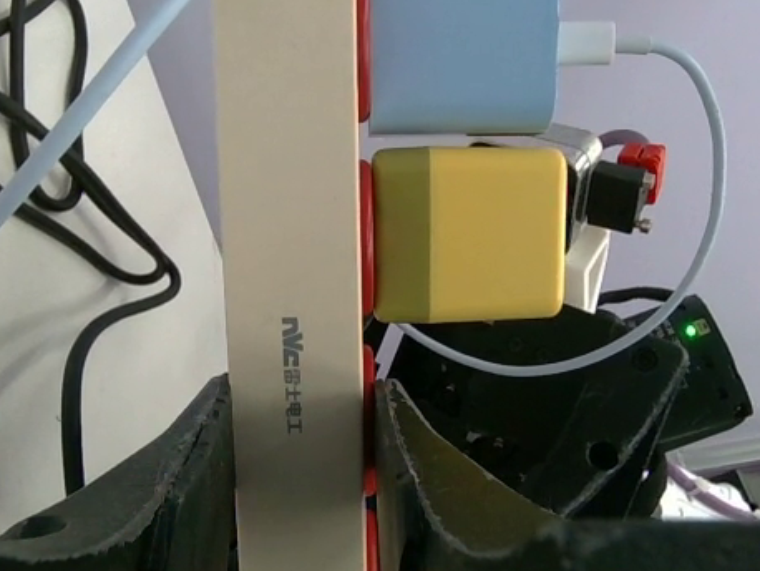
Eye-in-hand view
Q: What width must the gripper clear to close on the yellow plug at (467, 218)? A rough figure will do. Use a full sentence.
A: Width-wise, the yellow plug at (467, 218) comes in at 0.04 m.
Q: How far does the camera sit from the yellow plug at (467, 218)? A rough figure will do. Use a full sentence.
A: In camera coordinates, the yellow plug at (467, 218) has a depth of 0.14 m.
